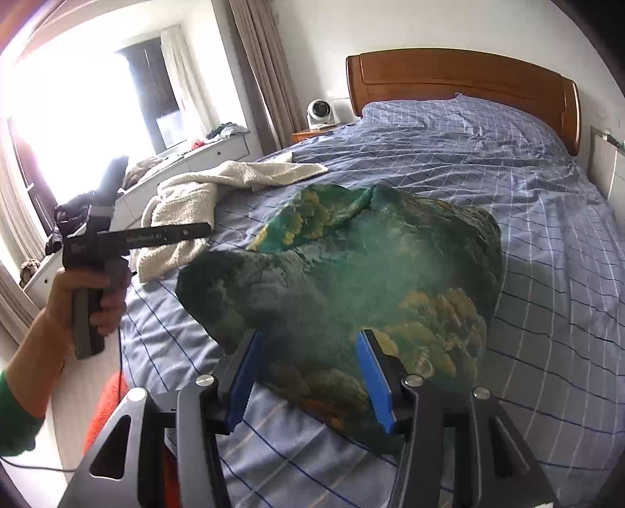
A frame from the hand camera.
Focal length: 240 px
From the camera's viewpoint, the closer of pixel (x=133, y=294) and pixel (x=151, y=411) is pixel (x=151, y=411).
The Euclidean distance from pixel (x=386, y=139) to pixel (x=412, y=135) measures 16.0 cm.
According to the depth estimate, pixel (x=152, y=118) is 189.6 cm from the camera.
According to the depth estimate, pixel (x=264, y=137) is 207.9 cm from the camera.
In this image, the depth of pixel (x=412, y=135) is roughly 92.5 cm.
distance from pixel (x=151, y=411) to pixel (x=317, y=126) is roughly 223.2 cm
